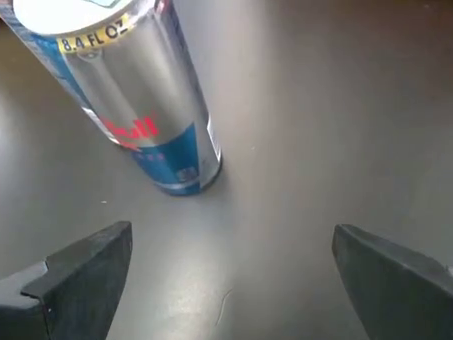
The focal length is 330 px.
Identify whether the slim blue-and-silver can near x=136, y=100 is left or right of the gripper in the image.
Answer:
Left.
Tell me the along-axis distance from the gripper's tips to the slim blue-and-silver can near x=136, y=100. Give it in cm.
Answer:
3.8 cm.
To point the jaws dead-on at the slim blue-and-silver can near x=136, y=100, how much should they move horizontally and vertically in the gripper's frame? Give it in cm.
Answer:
3.8 cm to the left, then 4.2 cm up.
